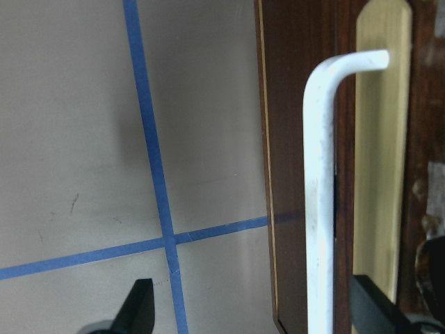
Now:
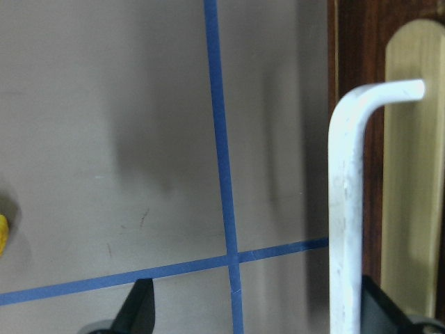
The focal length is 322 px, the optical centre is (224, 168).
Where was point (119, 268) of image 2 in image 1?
[53, 254]
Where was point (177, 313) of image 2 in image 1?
[116, 294]
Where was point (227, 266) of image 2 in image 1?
[163, 248]
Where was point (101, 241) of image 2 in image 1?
[31, 228]
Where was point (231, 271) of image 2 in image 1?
[168, 252]
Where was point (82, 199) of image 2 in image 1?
[7, 187]
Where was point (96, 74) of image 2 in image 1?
[11, 59]
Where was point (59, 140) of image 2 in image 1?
out of view
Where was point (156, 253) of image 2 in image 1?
[89, 238]
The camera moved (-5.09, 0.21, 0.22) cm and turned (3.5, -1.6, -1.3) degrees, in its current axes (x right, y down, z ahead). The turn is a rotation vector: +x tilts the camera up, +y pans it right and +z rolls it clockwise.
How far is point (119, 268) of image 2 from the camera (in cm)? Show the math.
Match in image 1: (53, 254)
Lens distortion: small
Corrected for the turn = (53, 254) rotated by (-3.5, 1.6, 1.3) degrees = (59, 270)
Parallax in x = 59 − 119 = -60 px
Pixels from centre = 59 − 224 = -165 px
Depth = (focal length × move right − pixels from centre × move ahead) ÷ parallax = (322 × (-5.09) − (-165) × 0.22) ÷ (-60) = (-1638.98 − (-36.3)) ÷ (-60) = -1602.68 ÷ (-60) = 26.7 cm
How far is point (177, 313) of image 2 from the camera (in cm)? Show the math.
Match in image 1: (116, 294)
Lens distortion: small
Corrected for the turn = (116, 294) rotated by (-3.5, 1.6, 1.3) degrees = (120, 314)
Parallax in x = 120 − 177 = -57 px
Pixels from centre = 120 − 224 = -104 px
Depth = (focal length × move right − pixels from centre × move ahead) ÷ parallax = (322 × (-5.09) − (-104) × 0.22) ÷ (-57) = (-1638.98 − (-22.88)) ÷ (-57) = -1616.1 ÷ (-57) = 28.4 cm
